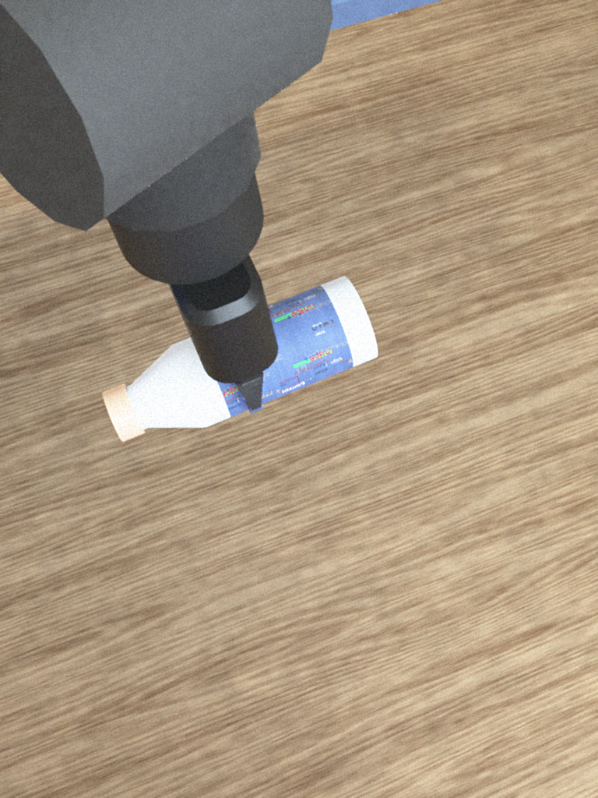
estimated 3D distance, the point at (262, 421) to the point at (292, 374):
1.0 m
distance the point at (509, 159) to the bottle at (305, 357):
1.4 m
range to the bottle at (305, 357):
0.6 m
more distant: the point at (292, 374) or the point at (509, 159):
the point at (509, 159)
shallower of the point at (395, 179) and the point at (104, 429):
the point at (104, 429)
depth of the point at (217, 170):
0.4 m
